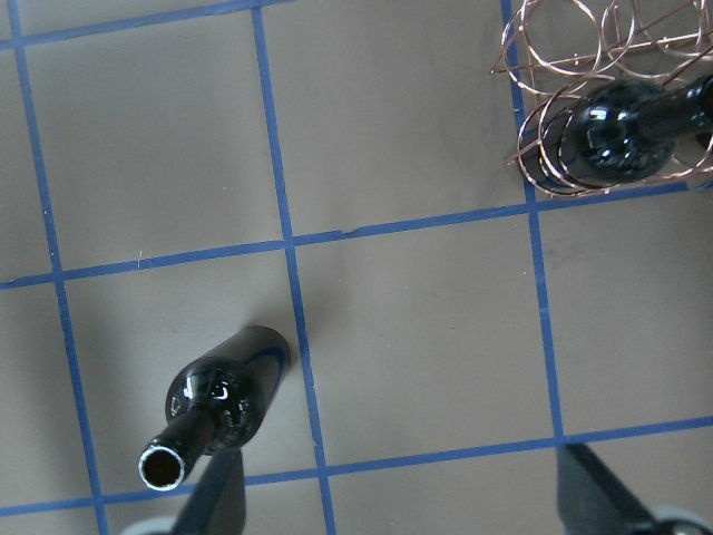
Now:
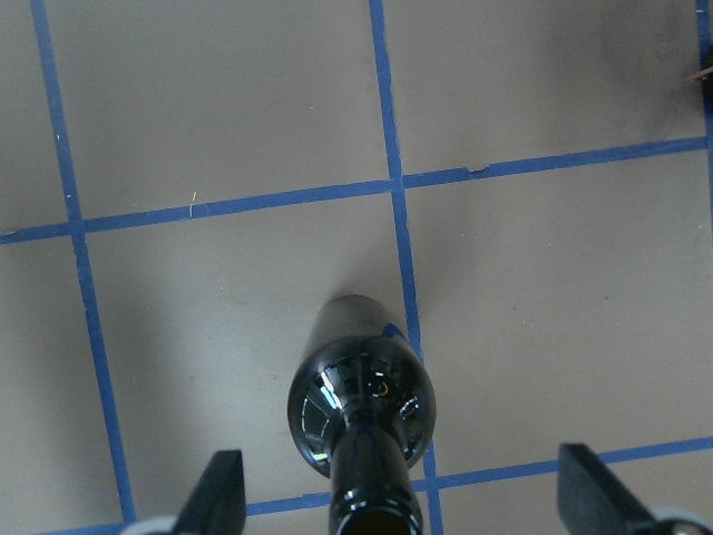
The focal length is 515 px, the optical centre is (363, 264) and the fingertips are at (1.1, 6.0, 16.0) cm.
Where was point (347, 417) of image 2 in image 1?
[190, 405]
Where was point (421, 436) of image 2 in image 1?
[250, 424]
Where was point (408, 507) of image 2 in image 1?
[183, 454]
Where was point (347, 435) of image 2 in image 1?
[183, 414]
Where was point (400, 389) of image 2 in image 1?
[236, 393]
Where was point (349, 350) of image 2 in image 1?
[210, 365]
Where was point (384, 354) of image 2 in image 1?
[233, 371]
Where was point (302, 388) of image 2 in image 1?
[175, 388]
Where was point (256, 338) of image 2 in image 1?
[187, 356]
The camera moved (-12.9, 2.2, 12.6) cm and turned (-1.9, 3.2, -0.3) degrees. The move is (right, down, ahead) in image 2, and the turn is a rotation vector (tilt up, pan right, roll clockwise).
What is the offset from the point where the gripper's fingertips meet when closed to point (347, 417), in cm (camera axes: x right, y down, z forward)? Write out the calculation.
Same point in image 1: (190, 405)
Lens distortion: small
With the camera's turn undone = (190, 405) rotated by (1.9, -3.2, 0.3) degrees = (158, 389)
Disparity in x = 158 - 347 = -189 px
Pixels from centre = 158 - 363 = -205 px
Depth = (focal length * move right - pixels from centre * move ahead) / disparity = (515 * (-12.9) - (-205) * 12.6) / (-189) = (-6643.5 - (-2583)) / (-189) = -4060.5 / (-189) = 21.5 cm
Right of the camera = (x - centre x) * depth / focal length = (347 - 363) * 21.5 / 515 = -0.7 cm
Down from the camera = (y - centre y) * depth / focal length = (417 - 264) * 21.5 / 515 = 6.4 cm
From the fingertips = (right, down, depth) - fingertips = (-0.7, 6.4, 21.5) - (1.1, 6.0, 16.0) = (-1.8, 0.4, 5.5) cm
Would closing now pinch that exact spot? no
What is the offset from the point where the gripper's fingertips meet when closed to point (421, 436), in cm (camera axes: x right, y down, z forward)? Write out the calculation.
Same point in image 1: (250, 424)
Lens distortion: small
With the camera's turn undone = (250, 424) rotated by (1.9, -3.2, 0.3) degrees = (220, 407)
Disparity in x = 220 - 421 = -201 px
Pixels from centre = 220 - 363 = -143 px
Depth = (focal length * move right - pixels from centre * move ahead) / disparity = (515 * (-12.9) - (-143) * 12.6) / (-201) = (-6643.5 - (-1801.8)) / (-201) = -4841.7 / (-201) = 24.1 cm
Right of the camera = (x - centre x) * depth / focal length = (421 - 363) * 24.1 / 515 = 2.7 cm
Down from the camera = (y - centre y) * depth / focal length = (436 - 264) * 24.1 / 515 = 8.0 cm
From the fingertips = (right, down, depth) - fingertips = (2.7, 8.0, 24.1) - (1.1, 6.0, 16.0) = (1.6, 2.0, 8.1) cm
Would closing now pinch that exact spot? no
